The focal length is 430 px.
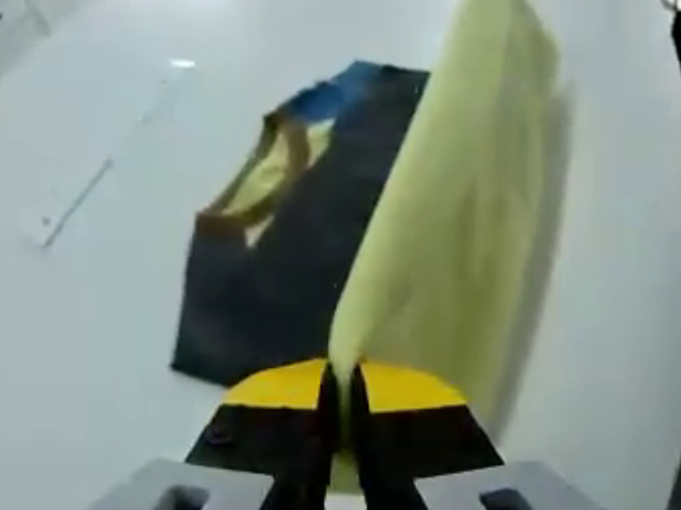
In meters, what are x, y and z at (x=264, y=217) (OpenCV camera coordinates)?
(-0.059, -0.029, 0.331)

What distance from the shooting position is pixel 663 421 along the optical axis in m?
0.200

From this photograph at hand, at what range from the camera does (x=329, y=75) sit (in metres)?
0.414

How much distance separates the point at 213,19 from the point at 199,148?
28.1 centimetres

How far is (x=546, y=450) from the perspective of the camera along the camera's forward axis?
215mm

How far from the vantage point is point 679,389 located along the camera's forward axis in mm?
206

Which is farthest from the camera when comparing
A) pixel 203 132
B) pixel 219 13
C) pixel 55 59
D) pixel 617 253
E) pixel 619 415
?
pixel 55 59

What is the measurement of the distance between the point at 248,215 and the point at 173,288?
0.277 ft

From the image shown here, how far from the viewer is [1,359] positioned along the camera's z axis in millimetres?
315

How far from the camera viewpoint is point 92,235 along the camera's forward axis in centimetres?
36.8

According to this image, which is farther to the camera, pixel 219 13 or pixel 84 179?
pixel 219 13

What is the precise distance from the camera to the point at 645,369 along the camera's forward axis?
219mm

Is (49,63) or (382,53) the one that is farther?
(49,63)

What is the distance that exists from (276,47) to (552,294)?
40.2 cm

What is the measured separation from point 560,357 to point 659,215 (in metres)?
0.142

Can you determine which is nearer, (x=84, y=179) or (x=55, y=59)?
(x=84, y=179)

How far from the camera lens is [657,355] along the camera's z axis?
0.725 ft

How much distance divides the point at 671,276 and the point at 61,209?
563 mm

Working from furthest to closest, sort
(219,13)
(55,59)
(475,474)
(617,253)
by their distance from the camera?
(55,59), (219,13), (617,253), (475,474)

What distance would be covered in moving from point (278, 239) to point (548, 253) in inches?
7.66

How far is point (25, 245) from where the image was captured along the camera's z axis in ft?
1.255

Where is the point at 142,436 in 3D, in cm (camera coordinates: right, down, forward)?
(-13.7, 13.4, 26.4)

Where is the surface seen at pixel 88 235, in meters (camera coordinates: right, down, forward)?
(-0.245, -0.010, 0.369)
